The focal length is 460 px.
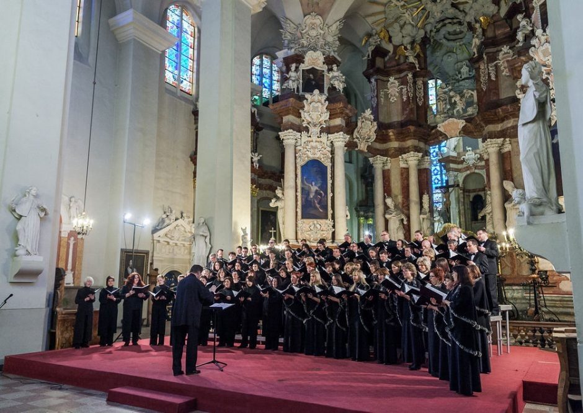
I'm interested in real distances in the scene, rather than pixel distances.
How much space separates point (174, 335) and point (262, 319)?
310 centimetres

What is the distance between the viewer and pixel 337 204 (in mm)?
16984

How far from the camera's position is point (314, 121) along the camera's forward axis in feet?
56.6

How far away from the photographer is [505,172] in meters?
17.0

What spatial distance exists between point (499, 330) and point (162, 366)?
5449mm

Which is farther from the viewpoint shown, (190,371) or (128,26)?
(128,26)

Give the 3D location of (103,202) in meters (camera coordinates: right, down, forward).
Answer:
(-6.23, -0.13, 15.30)

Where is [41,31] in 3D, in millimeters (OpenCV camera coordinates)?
(-4886, -3409, 8992)

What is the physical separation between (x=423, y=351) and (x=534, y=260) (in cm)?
763

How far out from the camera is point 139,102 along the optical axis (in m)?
16.2

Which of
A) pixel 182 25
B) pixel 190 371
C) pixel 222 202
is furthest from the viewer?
pixel 182 25

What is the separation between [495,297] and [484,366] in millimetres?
2216

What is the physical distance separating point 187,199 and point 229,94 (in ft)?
19.5

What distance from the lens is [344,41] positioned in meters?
23.5

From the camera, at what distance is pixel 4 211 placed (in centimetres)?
808

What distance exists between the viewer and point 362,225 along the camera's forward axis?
24.8 m

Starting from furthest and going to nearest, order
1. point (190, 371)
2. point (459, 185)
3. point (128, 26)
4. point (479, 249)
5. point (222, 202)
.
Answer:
point (459, 185), point (128, 26), point (222, 202), point (479, 249), point (190, 371)

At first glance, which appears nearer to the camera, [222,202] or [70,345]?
[70,345]

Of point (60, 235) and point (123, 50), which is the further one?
point (123, 50)

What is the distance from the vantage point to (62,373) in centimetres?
658

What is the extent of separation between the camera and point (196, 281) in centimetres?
636

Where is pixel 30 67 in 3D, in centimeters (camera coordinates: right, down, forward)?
(-496, -264, 873)

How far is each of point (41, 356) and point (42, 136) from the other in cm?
402
